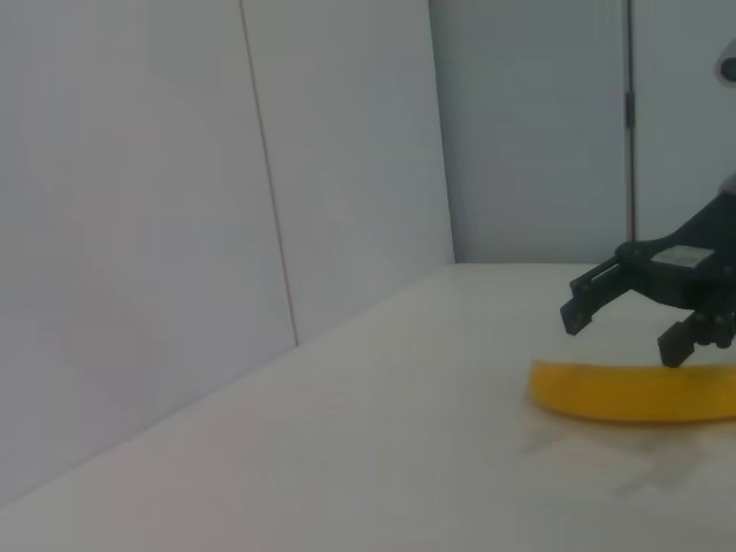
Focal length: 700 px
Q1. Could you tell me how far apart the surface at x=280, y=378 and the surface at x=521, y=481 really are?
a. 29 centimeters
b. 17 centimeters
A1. a. 29 centimeters

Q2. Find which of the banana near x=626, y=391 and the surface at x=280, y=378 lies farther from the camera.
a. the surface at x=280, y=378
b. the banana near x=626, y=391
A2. a. the surface at x=280, y=378

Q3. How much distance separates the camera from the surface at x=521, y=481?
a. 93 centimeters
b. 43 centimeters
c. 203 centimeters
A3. b. 43 centimeters

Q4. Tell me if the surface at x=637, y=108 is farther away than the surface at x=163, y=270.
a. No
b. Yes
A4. b. Yes

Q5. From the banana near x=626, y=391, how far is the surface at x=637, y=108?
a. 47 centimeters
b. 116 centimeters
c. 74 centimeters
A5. a. 47 centimeters

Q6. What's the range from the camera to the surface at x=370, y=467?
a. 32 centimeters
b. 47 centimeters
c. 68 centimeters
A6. b. 47 centimeters

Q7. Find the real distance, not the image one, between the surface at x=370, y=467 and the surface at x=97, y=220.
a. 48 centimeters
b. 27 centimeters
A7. b. 27 centimeters

